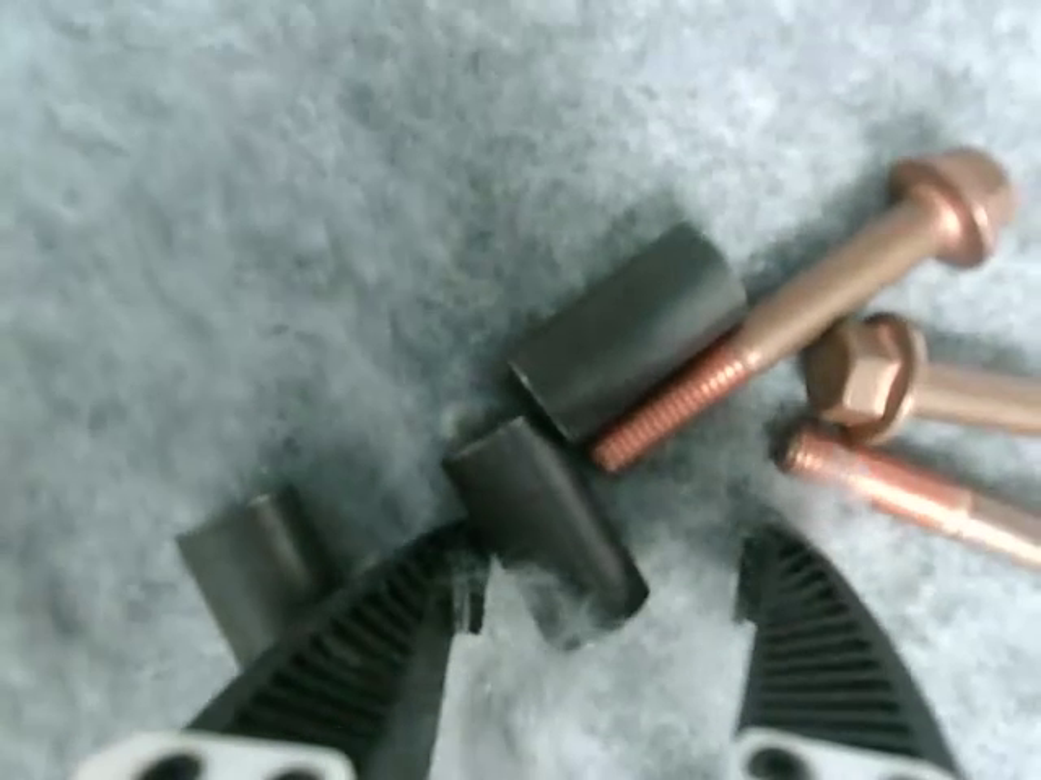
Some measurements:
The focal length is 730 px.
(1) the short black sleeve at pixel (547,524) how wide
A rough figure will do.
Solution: 2cm
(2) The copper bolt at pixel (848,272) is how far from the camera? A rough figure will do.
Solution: 12cm
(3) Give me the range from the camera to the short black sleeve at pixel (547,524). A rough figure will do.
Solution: 12cm
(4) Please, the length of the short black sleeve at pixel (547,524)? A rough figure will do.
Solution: 4cm
